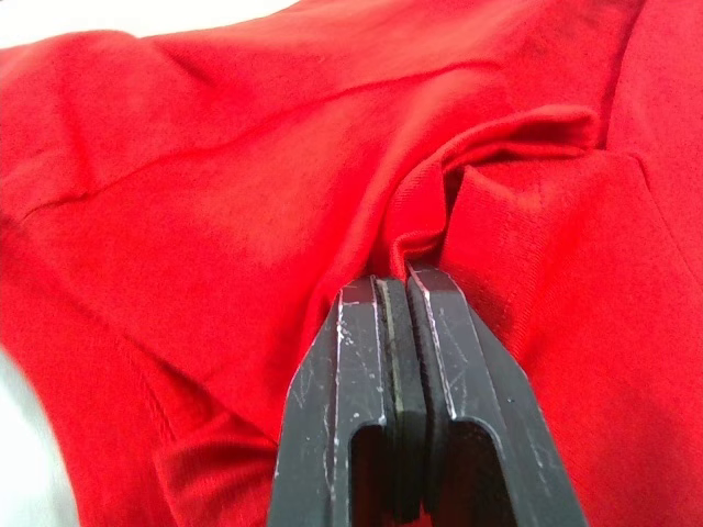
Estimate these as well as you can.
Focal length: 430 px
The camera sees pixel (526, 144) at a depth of 4.0 in.
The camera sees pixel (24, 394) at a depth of 3.5 in.
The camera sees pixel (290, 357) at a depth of 3.6 in.
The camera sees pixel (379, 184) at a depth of 3.9 in.
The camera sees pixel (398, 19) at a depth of 5.2 in.
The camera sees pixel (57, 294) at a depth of 3.7 in.
